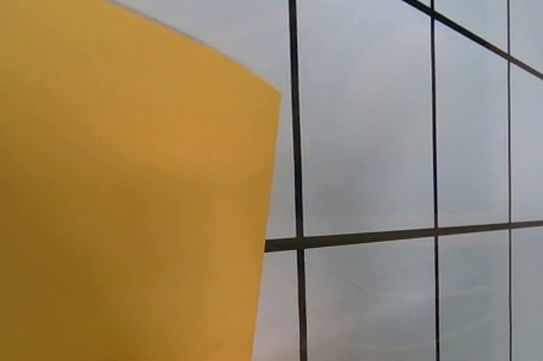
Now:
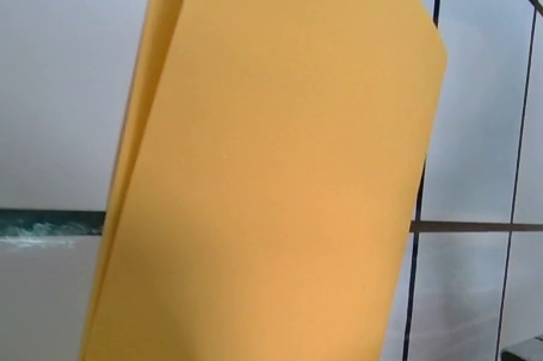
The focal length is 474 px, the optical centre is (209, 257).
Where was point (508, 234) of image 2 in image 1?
[433, 239]
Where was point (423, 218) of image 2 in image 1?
[305, 234]
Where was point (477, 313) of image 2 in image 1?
[402, 321]
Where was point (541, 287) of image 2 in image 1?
[492, 288]
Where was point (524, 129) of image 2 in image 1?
[439, 134]
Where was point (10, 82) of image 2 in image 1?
out of view
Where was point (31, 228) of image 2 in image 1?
out of view
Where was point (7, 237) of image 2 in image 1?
out of view
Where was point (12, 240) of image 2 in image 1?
out of view
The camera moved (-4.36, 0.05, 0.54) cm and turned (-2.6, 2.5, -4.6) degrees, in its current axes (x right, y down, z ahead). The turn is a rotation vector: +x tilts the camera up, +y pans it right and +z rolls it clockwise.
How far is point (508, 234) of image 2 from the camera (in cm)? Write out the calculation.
Match in image 1: (433, 239)
Lens distortion: small
With the camera's turn undone = (433, 239) rotated by (2.6, -2.5, 4.6) degrees = (410, 235)
Shift in x = 410 - 508 = -98 px
Pixels from centre = 410 - 209 = 201 px
Depth = (focal length · move right - pixels from centre · move ahead) / shift = (474 · (-4.36) - 201 · 0.54) / (-98) = (-2066.64 - 108.54) / (-98) = -2175.18 / (-98) = 22.2 cm
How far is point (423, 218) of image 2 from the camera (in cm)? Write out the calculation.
Match in image 1: (305, 234)
Lens distortion: small
With the camera's turn undone = (305, 234) rotated by (2.6, -2.5, 4.6) degrees = (286, 220)
Shift in x = 286 - 423 = -137 px
Pixels from centre = 286 - 209 = 77 px
Depth = (focal length · move right - pixels from centre · move ahead) / shift = (474 · (-4.36) - 77 · 0.54) / (-137) = (-2066.64 - 41.58) / (-137) = -2108.22 / (-137) = 15.4 cm
